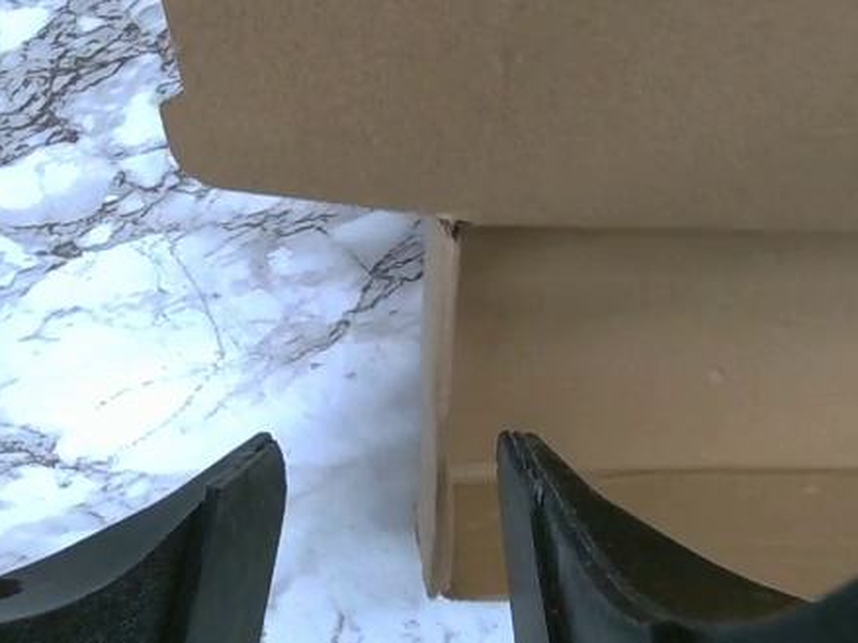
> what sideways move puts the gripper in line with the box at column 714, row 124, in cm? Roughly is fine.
5 right
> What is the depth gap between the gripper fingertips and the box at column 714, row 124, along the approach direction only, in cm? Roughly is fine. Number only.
2
